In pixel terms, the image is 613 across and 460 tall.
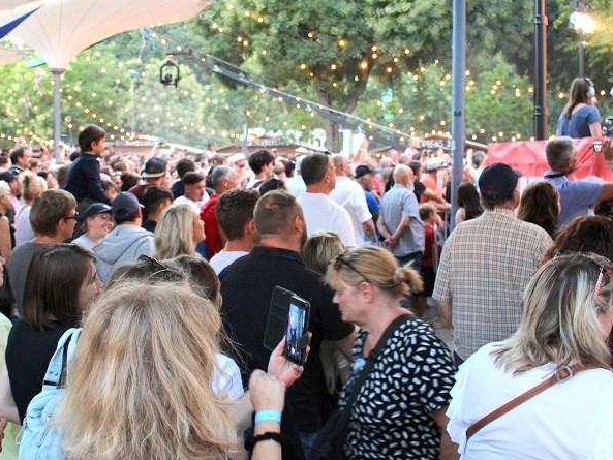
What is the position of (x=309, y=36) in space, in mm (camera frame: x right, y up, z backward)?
(113, 7427, -37265)

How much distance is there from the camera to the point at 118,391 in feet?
6.77

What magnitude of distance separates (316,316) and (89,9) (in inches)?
788

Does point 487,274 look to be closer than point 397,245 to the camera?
Yes

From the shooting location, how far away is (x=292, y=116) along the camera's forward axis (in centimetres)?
4995

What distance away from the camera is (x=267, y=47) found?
123 ft

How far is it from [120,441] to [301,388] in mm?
2444

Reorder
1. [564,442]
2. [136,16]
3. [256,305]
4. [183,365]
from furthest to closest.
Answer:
[136,16], [256,305], [564,442], [183,365]

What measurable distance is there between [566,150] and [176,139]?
54708 millimetres

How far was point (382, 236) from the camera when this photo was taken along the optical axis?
11.1 meters

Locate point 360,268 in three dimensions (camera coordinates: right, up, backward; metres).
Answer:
(0.20, -0.15, -3.74)

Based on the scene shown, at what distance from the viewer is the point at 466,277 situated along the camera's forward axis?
530 cm

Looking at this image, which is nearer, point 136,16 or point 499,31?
point 136,16

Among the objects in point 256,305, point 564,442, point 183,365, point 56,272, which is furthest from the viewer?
point 256,305

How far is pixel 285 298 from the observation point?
301 centimetres

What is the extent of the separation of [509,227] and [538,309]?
2217 mm

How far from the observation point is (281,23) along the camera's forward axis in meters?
36.9

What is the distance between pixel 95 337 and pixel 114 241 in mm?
4458

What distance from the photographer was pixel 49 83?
48.0 m

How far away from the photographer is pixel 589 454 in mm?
2764

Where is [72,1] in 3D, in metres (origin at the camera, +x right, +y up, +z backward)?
(-5.50, 5.38, -22.51)

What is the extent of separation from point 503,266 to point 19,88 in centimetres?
4659

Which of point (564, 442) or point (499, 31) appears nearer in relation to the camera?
point (564, 442)
